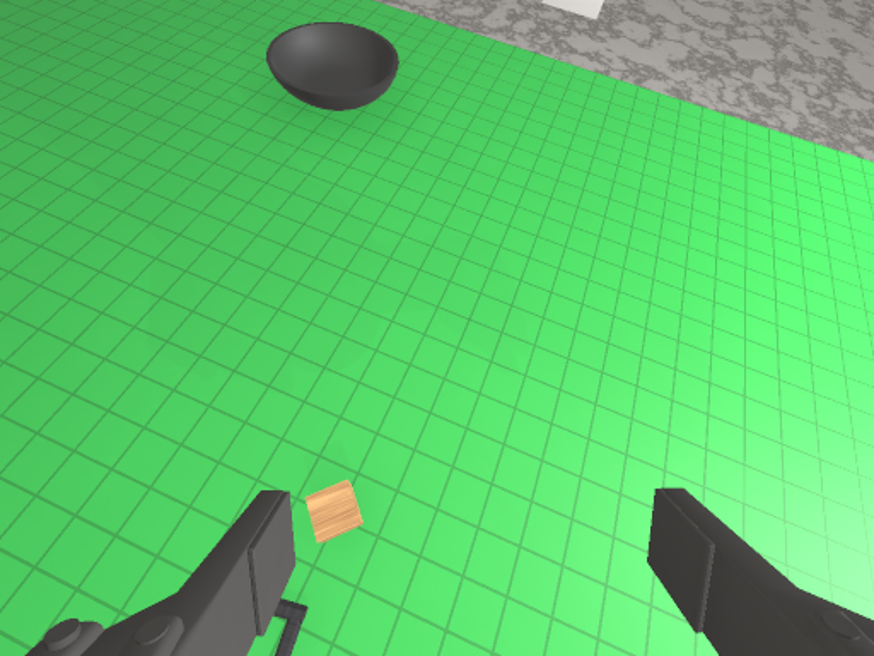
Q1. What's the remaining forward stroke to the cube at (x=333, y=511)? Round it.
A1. 2 inches.

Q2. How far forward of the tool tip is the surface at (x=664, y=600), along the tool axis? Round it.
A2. 2 inches.

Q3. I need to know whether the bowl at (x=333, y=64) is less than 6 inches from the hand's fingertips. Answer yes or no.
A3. No.

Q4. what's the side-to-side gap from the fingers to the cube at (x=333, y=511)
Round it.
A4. Left by 2 inches.

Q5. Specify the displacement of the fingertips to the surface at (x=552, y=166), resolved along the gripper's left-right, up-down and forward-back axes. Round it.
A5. Right by 3 inches; up by 6 inches; forward by 9 inches.

